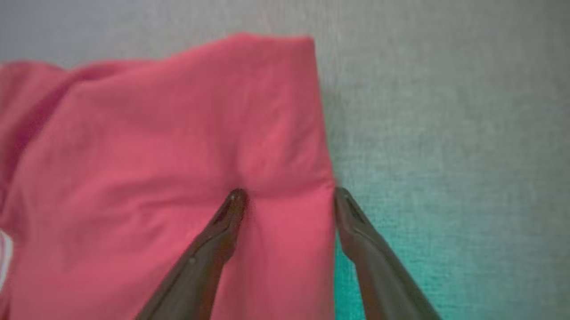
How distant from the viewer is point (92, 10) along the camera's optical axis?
200 mm

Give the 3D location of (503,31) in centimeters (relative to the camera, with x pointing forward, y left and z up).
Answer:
(10.9, -11.7, 7.8)

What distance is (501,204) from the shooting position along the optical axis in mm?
95

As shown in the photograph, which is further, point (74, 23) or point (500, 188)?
point (74, 23)

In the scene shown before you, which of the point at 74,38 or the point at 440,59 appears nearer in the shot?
the point at 440,59

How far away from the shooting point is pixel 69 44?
0.633ft

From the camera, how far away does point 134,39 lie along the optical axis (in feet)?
0.548

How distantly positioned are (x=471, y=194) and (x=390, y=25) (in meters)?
0.102

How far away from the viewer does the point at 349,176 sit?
0.363ft

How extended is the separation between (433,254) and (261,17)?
0.169m

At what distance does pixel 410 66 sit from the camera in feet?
0.378

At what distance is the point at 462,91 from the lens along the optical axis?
0.107 metres

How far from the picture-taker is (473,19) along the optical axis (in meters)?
0.114

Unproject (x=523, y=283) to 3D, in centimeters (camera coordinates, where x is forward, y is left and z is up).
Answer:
(8.9, -10.3, -4.6)

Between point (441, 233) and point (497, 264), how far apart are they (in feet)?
0.084

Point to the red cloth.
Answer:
(178,146)

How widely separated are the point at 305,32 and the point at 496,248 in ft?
0.493

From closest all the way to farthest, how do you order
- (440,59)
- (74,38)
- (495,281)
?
(495,281)
(440,59)
(74,38)
